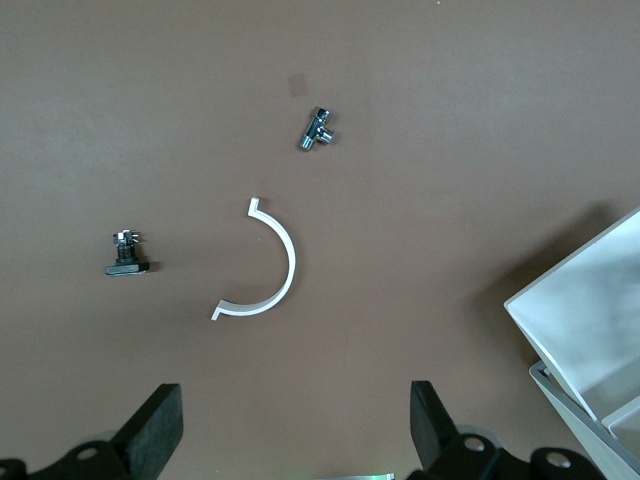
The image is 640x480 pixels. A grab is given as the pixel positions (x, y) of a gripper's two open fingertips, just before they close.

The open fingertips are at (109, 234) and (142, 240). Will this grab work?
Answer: Yes

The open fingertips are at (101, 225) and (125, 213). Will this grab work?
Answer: No

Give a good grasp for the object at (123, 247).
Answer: [[100, 260], [146, 251]]

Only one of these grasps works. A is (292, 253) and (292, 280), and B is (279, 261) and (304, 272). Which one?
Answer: B

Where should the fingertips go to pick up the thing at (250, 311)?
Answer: [[279, 274], [299, 281]]

